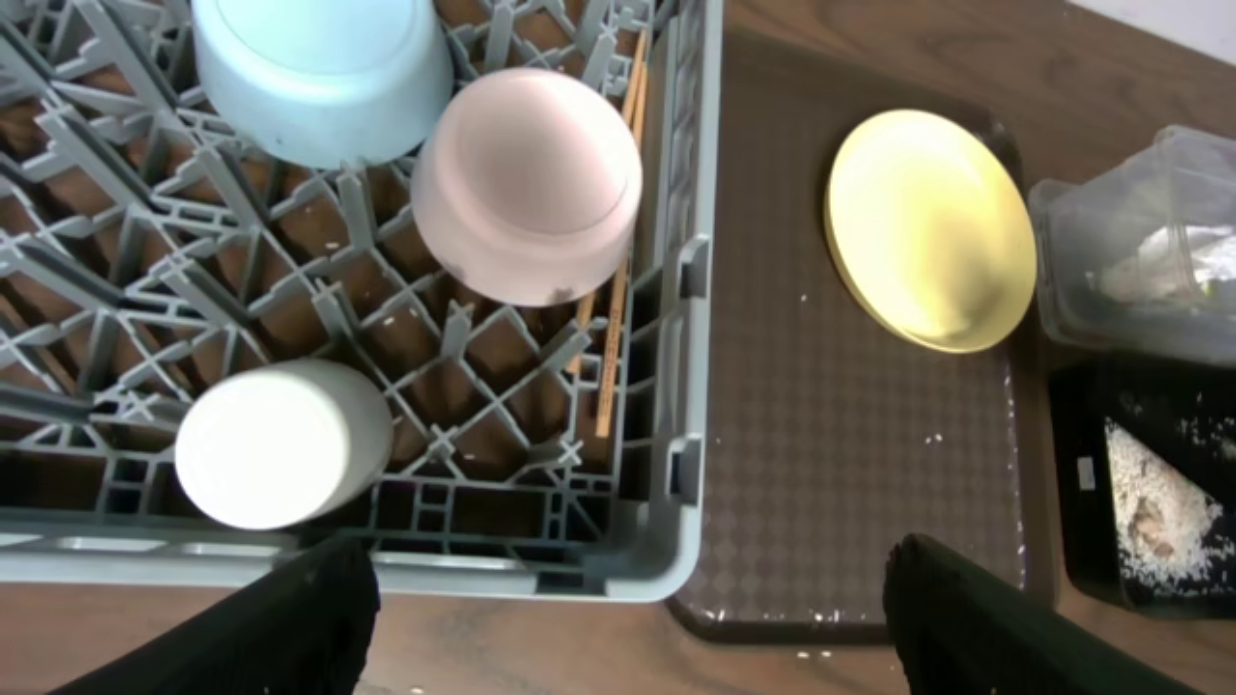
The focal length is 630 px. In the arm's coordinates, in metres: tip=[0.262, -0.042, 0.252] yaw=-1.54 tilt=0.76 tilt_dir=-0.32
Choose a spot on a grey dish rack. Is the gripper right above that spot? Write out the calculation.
Grey dish rack: at (196, 213)
Spot straight below the gripper: (467, 524)
Offset right in the image ≈ -0.145 m
Offset up in the image ≈ 0.151 m
Image right, in the arm's axes = (cos(yaw), sin(yaw)) = (cos(-1.54), sin(-1.54)) = (0.031, -1.000)
Image up, in the arm's axes = (-sin(yaw), cos(yaw)) = (1.000, 0.031)
Move = offset right * image right + offset up * image up = -0.145 * (0.031, -1.000) + 0.151 * (1.000, 0.031) = (0.147, 0.150) m
Goal = tip + move = (0.262, -0.042) + (0.147, 0.150) = (0.409, 0.108) m
Distance to move = sqrt(0.147^2 + 0.150^2) = 0.210 m
Lined up (within 0.02 m)? 0.210 >= 0.02, so no
